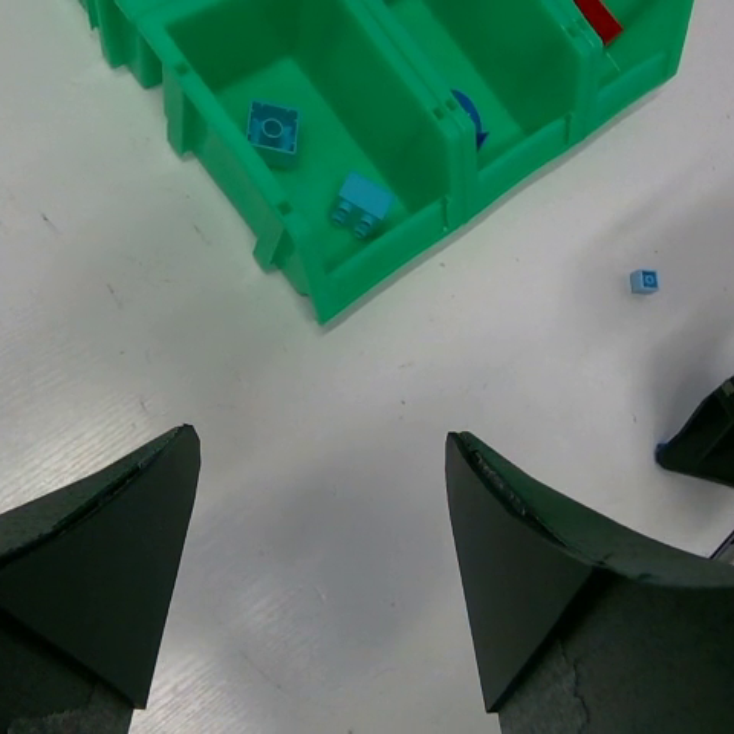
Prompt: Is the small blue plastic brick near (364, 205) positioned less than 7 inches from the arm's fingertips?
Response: no

